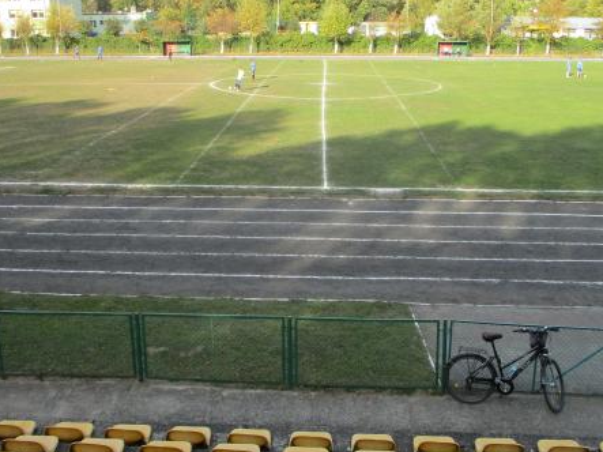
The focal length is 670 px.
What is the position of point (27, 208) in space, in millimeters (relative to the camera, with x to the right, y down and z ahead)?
(-8363, -524, 20452)

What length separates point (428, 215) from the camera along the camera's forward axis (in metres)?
19.8

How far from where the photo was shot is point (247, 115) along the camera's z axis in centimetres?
3670

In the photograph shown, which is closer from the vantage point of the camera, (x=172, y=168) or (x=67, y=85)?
(x=172, y=168)

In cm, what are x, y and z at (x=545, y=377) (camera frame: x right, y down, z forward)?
(355, 221, 995)

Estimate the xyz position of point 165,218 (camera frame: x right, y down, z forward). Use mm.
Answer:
(-3956, -222, 19498)

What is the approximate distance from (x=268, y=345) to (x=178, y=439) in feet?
12.4

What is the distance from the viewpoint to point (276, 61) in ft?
254

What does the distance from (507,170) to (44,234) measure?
1602 cm

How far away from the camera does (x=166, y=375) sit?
10.9 metres

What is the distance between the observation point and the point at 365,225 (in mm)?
19055

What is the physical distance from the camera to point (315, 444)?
8135mm

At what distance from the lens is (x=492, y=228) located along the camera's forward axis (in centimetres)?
1875

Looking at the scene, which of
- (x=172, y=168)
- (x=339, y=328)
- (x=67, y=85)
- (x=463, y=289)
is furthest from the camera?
(x=67, y=85)

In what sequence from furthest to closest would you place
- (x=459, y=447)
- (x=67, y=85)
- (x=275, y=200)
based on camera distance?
(x=67, y=85) > (x=275, y=200) > (x=459, y=447)

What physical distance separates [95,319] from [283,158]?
15258 millimetres

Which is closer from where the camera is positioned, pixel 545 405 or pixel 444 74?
pixel 545 405

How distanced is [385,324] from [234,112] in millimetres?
27268

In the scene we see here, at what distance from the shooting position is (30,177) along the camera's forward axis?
23669 millimetres

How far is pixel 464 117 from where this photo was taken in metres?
35.9

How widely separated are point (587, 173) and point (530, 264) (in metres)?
9.78

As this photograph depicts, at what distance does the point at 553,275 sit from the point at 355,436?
9.04m

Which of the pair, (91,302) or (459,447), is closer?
(459,447)
